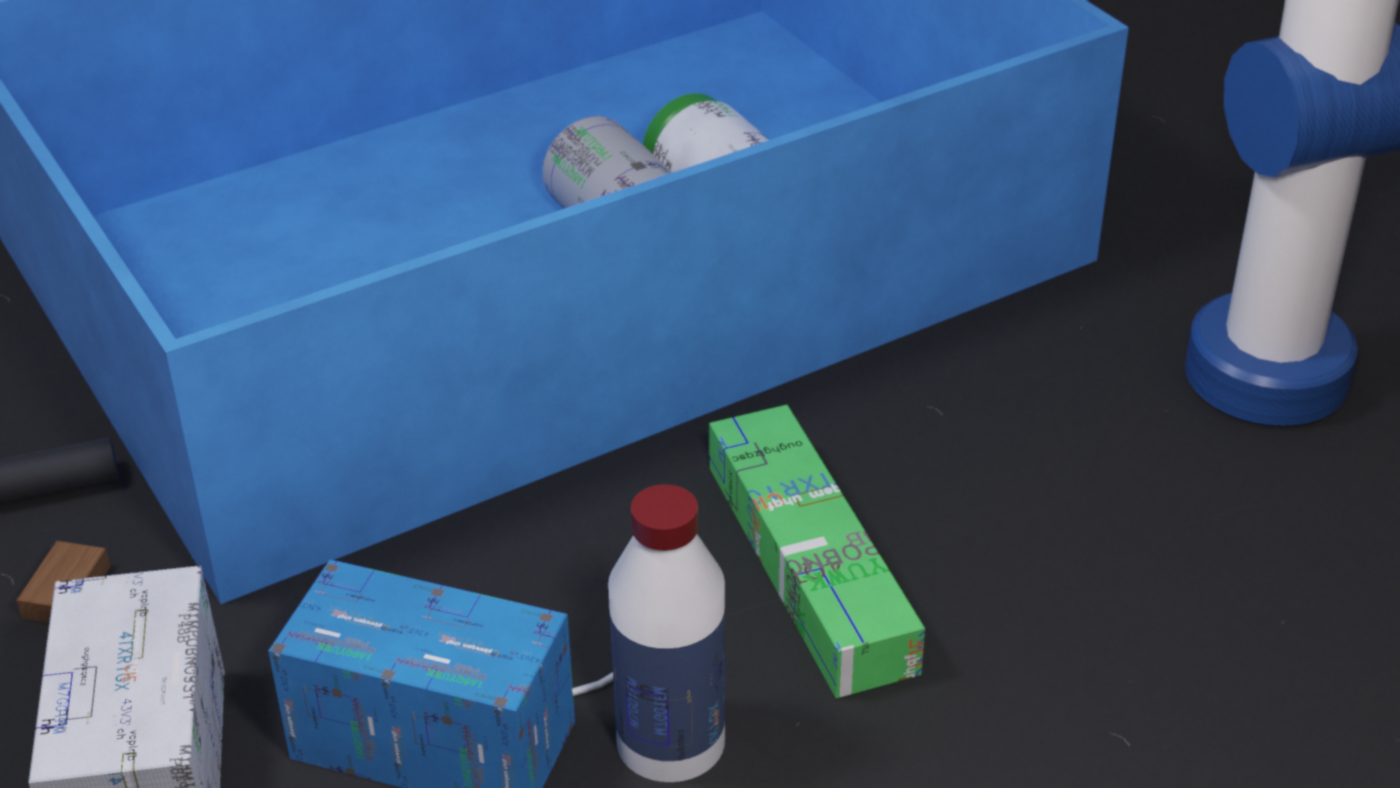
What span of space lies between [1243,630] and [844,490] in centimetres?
23.2

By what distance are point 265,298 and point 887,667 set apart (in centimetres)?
49.9

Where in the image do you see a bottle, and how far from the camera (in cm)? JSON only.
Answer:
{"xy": [668, 641], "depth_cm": 94.4}

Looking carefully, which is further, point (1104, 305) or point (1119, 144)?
point (1119, 144)

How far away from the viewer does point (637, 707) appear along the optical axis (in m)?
0.978

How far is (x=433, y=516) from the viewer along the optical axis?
115.2cm

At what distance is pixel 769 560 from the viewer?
1.107 meters

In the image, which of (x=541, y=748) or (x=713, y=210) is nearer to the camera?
(x=541, y=748)

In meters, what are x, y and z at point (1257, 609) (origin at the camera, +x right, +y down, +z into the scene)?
(0.295, 0.114, 1.093)

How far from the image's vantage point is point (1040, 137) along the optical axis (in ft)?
4.093

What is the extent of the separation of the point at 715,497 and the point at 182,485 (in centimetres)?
29.2

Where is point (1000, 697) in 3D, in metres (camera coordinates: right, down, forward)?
(0.152, 0.154, 1.046)

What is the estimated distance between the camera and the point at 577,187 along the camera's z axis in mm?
1324

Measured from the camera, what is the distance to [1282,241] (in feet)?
3.779

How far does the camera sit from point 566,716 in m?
1.019

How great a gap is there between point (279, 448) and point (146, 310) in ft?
0.327

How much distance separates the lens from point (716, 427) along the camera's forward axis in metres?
1.159

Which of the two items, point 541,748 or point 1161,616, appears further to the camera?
point 1161,616
